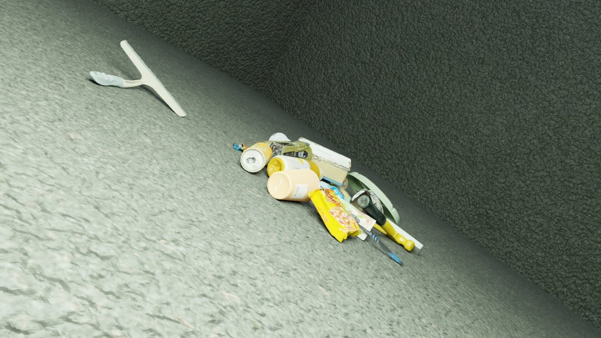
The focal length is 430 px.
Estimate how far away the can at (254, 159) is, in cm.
103.3
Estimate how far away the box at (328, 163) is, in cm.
122.8
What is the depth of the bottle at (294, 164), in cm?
109.2
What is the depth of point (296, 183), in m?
0.91
